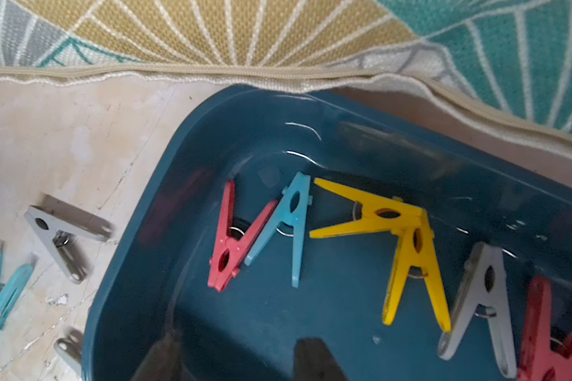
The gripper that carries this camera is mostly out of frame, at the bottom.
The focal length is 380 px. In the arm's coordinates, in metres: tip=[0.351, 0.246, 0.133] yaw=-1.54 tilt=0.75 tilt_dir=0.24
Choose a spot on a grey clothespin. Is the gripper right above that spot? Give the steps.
Grey clothespin: pixel (484, 289)
Spot straight below the gripper: (275, 317)
Gap right in the picture ≈ 0.101 m
Gap up in the picture ≈ 0.016 m
Picture right, in the arm's axes = (cos(yaw), sin(yaw)) = (cos(-1.54), sin(-1.54)) = (0.031, -1.000)
Picture up, in the arm's axes = (-sin(yaw), cos(yaw)) = (1.000, 0.031)
Move = gap right · picture right + gap up · picture up = 0.101 · (0.031, -1.000) + 0.016 · (1.000, 0.031) = (0.019, -0.101) m
Target = tip + move = (0.351, 0.246) + (0.019, -0.101) = (0.370, 0.145) m
Distance to move = √(0.019² + (-0.101)²) = 0.103 m
Lined up (within 0.02 m)? 0.103 ≥ 0.02, so no
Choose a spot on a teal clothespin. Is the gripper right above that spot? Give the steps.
Teal clothespin: pixel (291, 212)
Spot straight below the gripper: (275, 317)
Gap right in the picture ≈ 0.010 m
Gap up in the picture ≈ 0.052 m
Picture right, in the arm's axes = (cos(yaw), sin(yaw)) = (cos(-1.54), sin(-1.54)) = (0.031, -1.000)
Picture up, in the arm's axes = (-sin(yaw), cos(yaw)) = (1.000, 0.031)
Move = gap right · picture right + gap up · picture up = 0.010 · (0.031, -1.000) + 0.052 · (1.000, 0.031) = (0.052, -0.008) m
Target = tip + move = (0.351, 0.246) + (0.052, -0.008) = (0.403, 0.238) m
Distance to move = √(0.052² + (-0.008)²) = 0.053 m
Lined up (within 0.02 m)? 0.053 ≥ 0.02, so no
